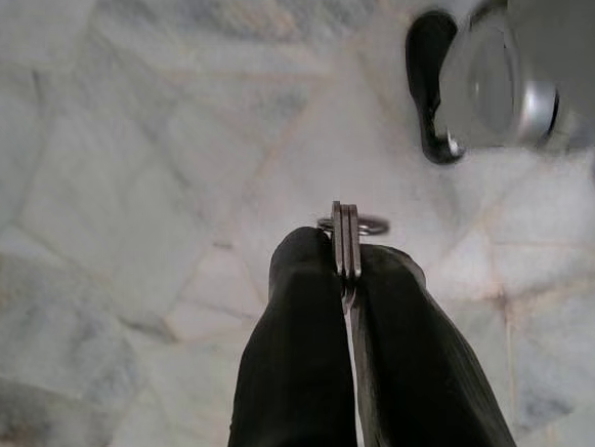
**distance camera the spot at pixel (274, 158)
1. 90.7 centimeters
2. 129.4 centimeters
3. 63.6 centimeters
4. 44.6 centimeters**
3. 63.6 centimeters

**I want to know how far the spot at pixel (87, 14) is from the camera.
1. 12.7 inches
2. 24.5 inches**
2. 24.5 inches

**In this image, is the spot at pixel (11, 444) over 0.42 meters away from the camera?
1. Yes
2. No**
1. Yes

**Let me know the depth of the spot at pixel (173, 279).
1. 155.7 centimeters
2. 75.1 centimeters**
2. 75.1 centimeters

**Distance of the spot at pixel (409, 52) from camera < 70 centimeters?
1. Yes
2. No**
1. Yes

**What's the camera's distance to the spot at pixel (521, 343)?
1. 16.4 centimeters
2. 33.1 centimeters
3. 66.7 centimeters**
3. 66.7 centimeters

